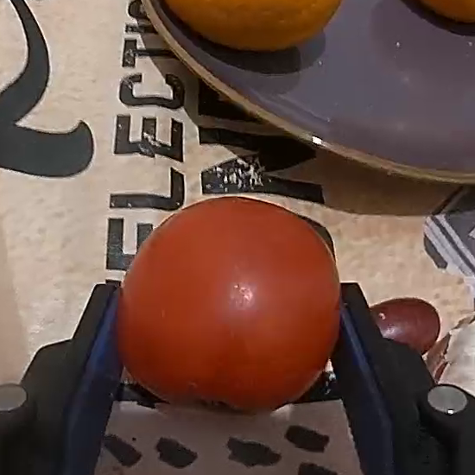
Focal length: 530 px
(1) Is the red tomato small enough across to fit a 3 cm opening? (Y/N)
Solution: N
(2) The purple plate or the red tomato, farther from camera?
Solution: the purple plate
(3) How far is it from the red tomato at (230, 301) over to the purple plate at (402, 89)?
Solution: 13.8 cm
